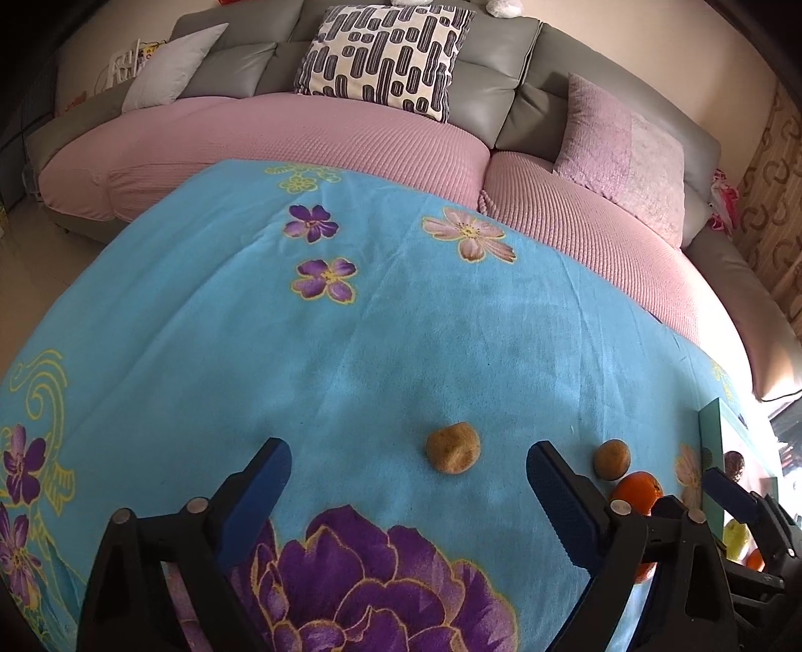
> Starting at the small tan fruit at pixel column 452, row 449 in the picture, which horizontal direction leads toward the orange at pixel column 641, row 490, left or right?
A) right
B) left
A) right
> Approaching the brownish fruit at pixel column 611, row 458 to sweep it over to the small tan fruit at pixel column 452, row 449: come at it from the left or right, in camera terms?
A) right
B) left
A) right
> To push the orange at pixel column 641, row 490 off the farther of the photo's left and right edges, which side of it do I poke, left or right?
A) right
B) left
A) right
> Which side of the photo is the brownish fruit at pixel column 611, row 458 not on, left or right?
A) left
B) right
A) left
